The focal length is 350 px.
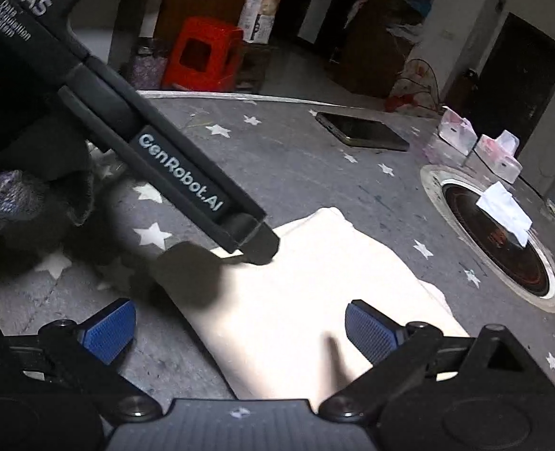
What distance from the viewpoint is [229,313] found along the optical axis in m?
0.181

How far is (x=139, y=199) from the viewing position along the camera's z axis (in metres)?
0.245

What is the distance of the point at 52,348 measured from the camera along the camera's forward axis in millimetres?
68

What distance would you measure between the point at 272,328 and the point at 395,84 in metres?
4.185

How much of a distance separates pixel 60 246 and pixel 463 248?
379mm

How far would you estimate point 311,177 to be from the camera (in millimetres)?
357

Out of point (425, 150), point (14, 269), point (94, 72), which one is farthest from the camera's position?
point (425, 150)

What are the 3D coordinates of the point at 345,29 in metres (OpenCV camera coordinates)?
(0.822, -2.192, 3.493)

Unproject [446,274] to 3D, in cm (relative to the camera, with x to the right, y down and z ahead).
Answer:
(15.9, 4.6, 30.2)

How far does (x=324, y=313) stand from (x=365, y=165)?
27.4cm

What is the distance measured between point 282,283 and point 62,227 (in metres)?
0.146

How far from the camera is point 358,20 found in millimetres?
3318

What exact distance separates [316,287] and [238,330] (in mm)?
62

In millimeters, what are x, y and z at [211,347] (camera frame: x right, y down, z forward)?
(-31, 60, 165)

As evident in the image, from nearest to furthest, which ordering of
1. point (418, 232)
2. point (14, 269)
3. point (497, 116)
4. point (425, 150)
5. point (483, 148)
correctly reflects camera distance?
point (14, 269)
point (418, 232)
point (425, 150)
point (483, 148)
point (497, 116)

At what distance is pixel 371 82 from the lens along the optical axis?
3605 mm

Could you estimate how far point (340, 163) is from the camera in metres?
0.409

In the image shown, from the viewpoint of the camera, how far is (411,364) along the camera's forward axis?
72 mm

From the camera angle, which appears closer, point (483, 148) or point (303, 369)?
point (303, 369)

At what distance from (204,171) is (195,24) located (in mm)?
2026

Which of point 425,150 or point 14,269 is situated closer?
point 14,269

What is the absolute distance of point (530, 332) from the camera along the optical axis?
0.278 metres

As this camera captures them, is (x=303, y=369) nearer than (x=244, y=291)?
Yes
